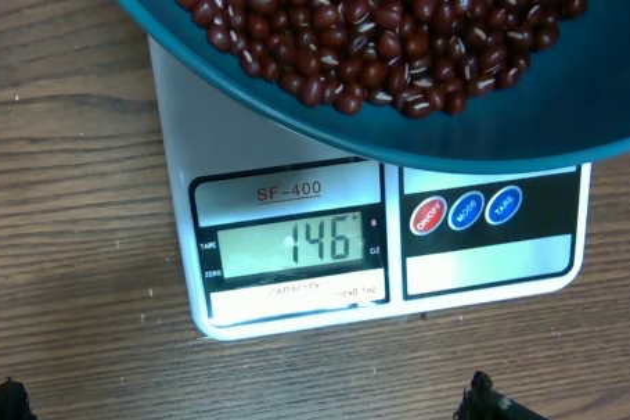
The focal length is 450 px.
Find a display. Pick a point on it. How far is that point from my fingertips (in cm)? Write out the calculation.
Where the fingertips would meet: at (248, 410), depth ≈ 9.5 cm
Display: at (315, 241), depth ≈ 16.3 cm
Forward = object depth - fingertip depth = 16.3 - 9.5 = 6.8 cm
Right of the fingertips ≈ 2.3 cm
Down from the fingertips ≈ -3.7 cm
Distance = sqrt(forward^2 + right^2 + down^2) = sqrt(6.8^2 + 2.3^2 + (-3.7)^2) = 8.1 cm
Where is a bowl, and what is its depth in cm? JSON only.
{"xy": [601, 99], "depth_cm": 10.0}
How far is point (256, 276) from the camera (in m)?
0.164
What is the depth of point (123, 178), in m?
0.172
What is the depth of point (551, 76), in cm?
12.1
